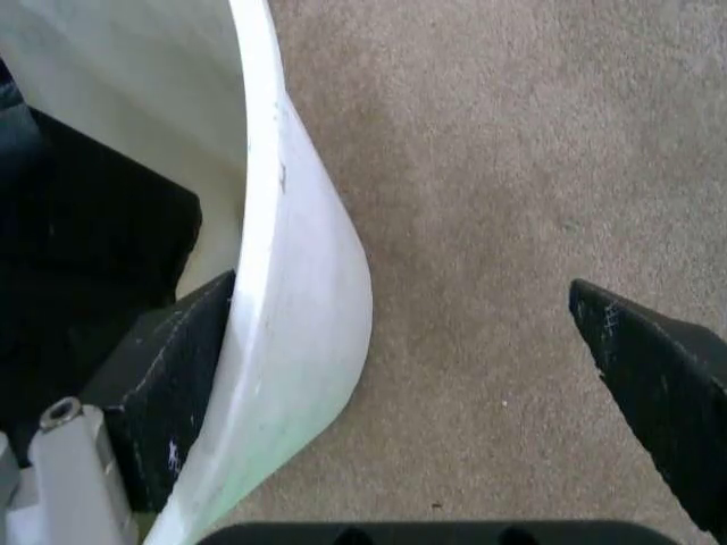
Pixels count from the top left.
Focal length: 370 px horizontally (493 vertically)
- distance from camera to the spot at (492, 128): 14.0 inches
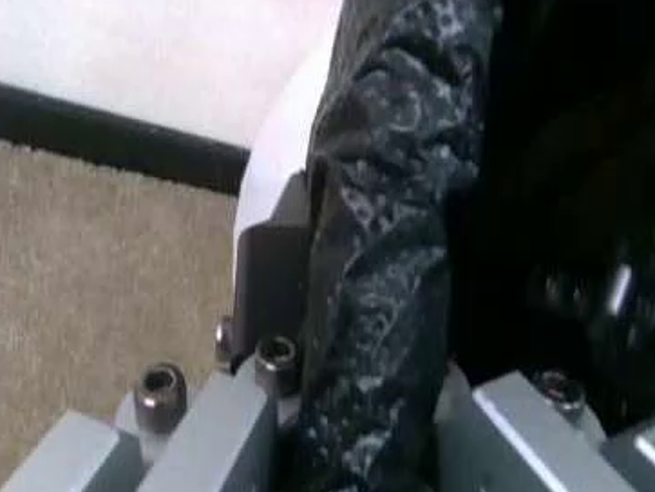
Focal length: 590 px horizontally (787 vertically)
- distance from camera to the spot at (431, 460): 3.8 inches
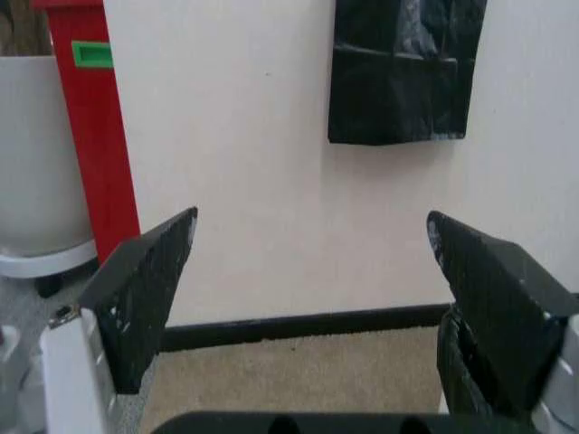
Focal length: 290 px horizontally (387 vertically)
- distance from camera to the spot at (549, 236): 30.8 inches
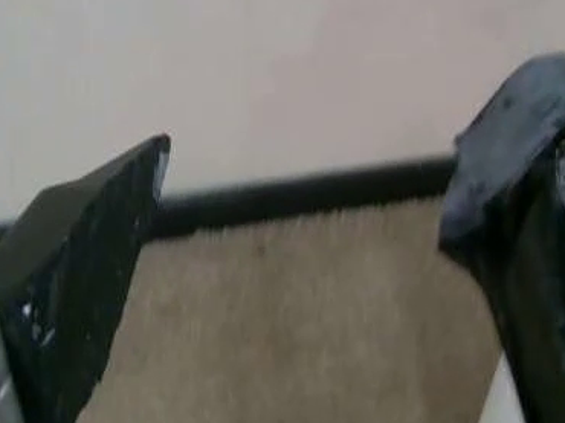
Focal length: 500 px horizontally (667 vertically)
- distance from camera to the spot at (98, 35): 18.1 inches
